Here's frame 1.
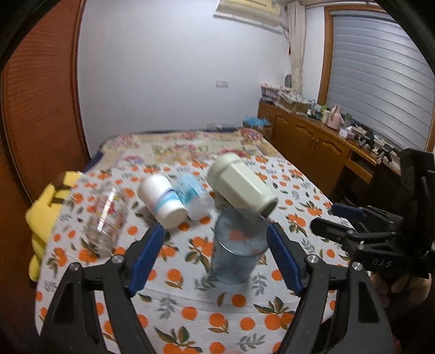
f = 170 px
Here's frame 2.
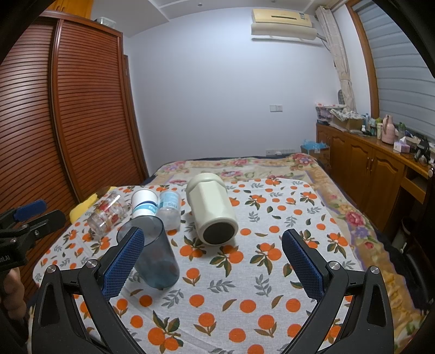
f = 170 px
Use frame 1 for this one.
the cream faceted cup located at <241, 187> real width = 7.3 centimetres.
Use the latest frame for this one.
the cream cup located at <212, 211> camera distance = 26.7 centimetres.
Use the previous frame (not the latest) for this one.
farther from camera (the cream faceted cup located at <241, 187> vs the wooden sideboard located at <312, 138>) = The wooden sideboard.
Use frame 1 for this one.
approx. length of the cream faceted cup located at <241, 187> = 14.6 centimetres.
